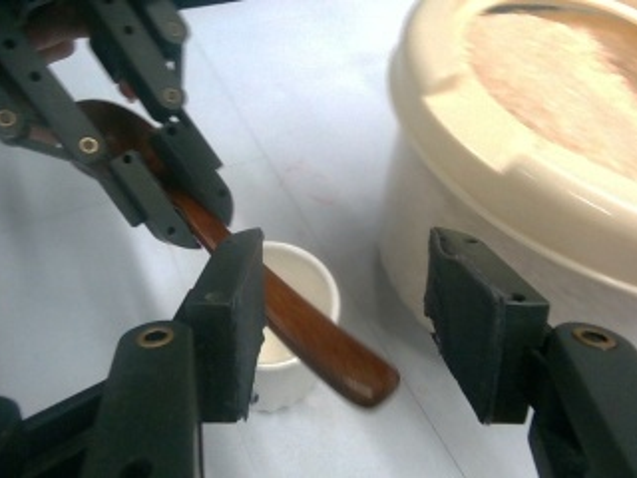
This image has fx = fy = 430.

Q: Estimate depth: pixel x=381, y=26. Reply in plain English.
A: 47.6 cm, roughly.
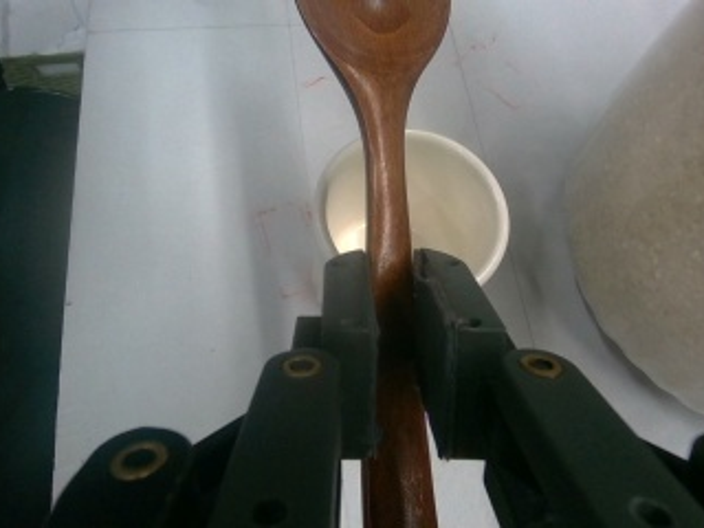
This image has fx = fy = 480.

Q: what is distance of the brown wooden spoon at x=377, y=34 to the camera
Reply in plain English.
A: 10.2 cm or so.
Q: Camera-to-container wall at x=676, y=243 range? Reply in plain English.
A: Roughly 14.6 cm.
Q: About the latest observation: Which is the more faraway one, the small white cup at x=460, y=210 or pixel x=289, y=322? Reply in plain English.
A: It's pixel x=289, y=322.
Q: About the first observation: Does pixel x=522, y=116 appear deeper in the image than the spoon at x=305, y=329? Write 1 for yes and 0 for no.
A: 1
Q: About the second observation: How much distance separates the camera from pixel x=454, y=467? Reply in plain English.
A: Depth: 19.2 cm.
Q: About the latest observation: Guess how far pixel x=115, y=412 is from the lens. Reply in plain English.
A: I'd estimate 18.9 cm.
